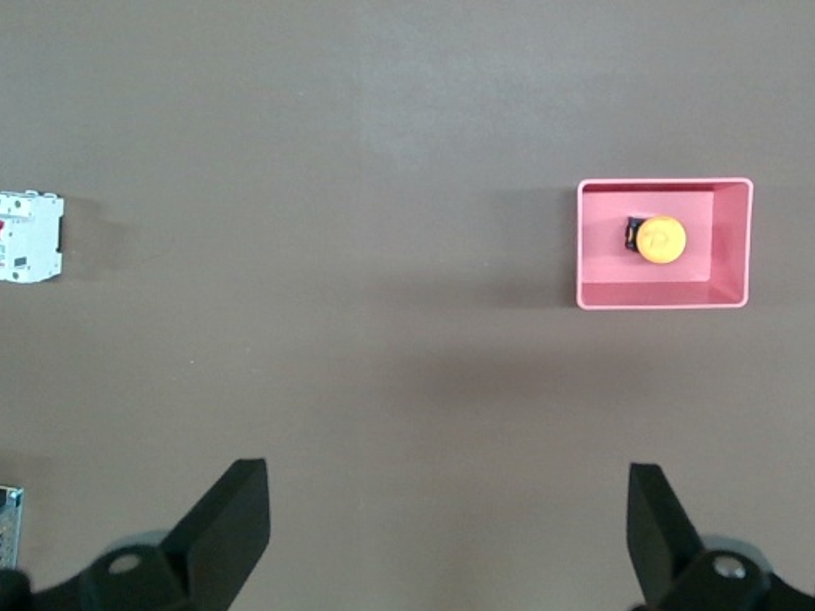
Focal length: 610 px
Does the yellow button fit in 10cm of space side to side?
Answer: Yes
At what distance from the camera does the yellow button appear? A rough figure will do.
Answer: 50cm
